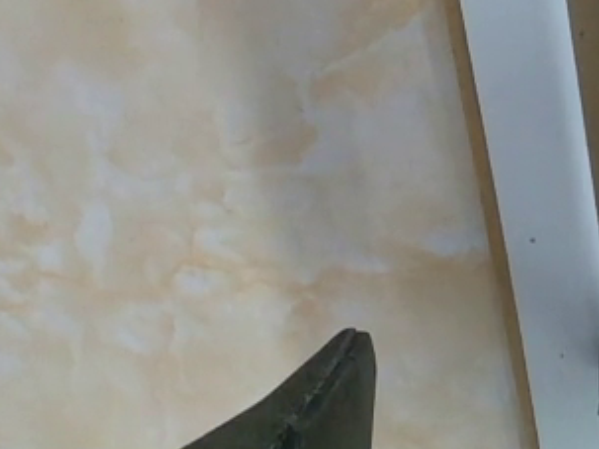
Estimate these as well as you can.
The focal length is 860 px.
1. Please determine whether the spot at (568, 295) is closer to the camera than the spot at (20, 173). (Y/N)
Y
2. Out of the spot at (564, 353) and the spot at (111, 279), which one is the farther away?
the spot at (111, 279)
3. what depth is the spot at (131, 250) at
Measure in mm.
187 millimeters
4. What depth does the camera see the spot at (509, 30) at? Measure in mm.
136 millimeters
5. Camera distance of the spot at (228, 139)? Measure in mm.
168 millimeters
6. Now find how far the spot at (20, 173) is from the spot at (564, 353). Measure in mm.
117 millimeters
